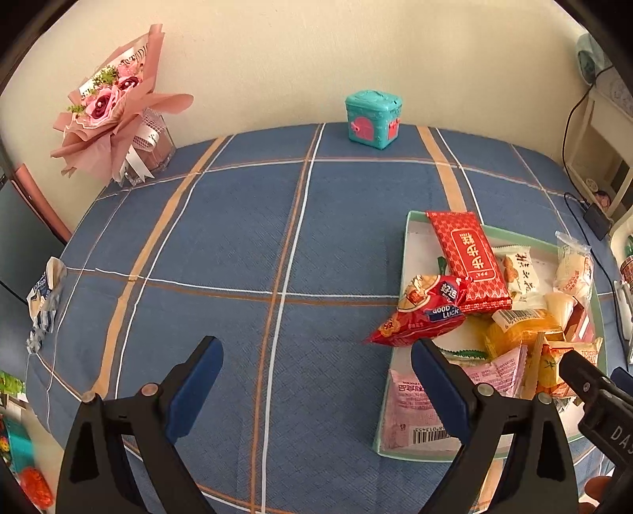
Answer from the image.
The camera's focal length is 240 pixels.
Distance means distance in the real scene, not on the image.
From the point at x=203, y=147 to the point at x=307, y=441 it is 56.3 centimeters.
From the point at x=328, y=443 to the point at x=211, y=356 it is 13.2 centimeters.
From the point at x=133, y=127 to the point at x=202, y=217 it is 21.8 centimeters.
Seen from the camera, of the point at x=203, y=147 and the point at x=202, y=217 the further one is the point at x=203, y=147.
